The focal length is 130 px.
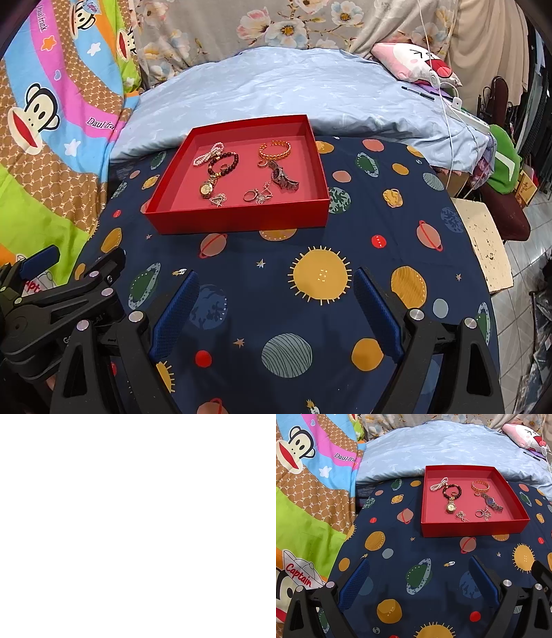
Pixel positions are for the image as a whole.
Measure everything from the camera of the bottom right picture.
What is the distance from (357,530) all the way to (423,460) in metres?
0.34

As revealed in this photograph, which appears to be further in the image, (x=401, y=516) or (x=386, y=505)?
(x=386, y=505)

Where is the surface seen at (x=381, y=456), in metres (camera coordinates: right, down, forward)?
(-0.152, -0.316, 0.508)

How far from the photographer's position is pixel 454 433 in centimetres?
68.8

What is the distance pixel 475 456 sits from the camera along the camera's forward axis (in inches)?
16.61

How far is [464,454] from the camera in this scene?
43.4cm

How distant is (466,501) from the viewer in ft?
1.03

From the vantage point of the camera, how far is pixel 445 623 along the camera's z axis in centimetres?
15.7

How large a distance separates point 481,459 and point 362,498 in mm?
556

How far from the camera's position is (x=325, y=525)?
0.31 m

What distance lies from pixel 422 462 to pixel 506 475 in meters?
0.33

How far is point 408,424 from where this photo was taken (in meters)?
0.85

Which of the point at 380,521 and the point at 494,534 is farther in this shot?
the point at 380,521

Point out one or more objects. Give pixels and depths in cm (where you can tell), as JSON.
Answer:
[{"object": "gold watch", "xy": [450, 505], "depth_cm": 29.5}, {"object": "shallow red box", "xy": [471, 528], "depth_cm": 22.8}, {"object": "monkey-print blanket", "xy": [294, 469]}, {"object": "gold chain bangle", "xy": [480, 485]}, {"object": "pale blue quilt", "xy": [449, 446], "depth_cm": 50.3}, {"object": "white pearl bracelet", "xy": [439, 484]}]

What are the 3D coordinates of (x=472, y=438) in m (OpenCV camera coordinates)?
(0.373, -0.562, 0.611)

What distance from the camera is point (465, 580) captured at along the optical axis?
0.649 feet

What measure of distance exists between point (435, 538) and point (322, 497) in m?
0.38

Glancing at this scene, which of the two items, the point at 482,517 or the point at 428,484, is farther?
the point at 428,484
